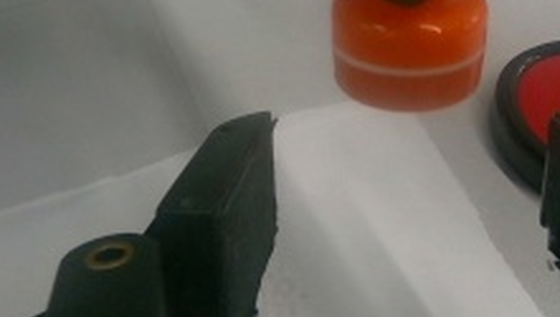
(1) How do the point at (196, 224) and the point at (543, 51) compare, which is closer to the camera?
a) the point at (196, 224) b) the point at (543, 51)
Solution: a)
(2) Compare the depth of the point at (411, 201) and the point at (95, 275); which is closer to the camera?
a) the point at (95, 275) b) the point at (411, 201)
Solution: a)
(3) Which of the point at (221, 257) or the point at (269, 26) is the shorter distance from the camera?
a) the point at (269, 26) b) the point at (221, 257)
Solution: b)
(4) Give me the direct distance from the point at (269, 26) to the point at (411, 201).
a) 6 cm b) 15 cm c) 9 cm d) 23 cm
Solution: c)
(5) How far away does the point at (178, 26) sit from the point where this was shot?
a) 35 cm b) 22 cm
Solution: b)
(6) I want to know how far the point at (543, 51) is from the point at (95, 275).
a) 17 cm b) 2 cm c) 4 cm d) 8 cm
Solution: a)
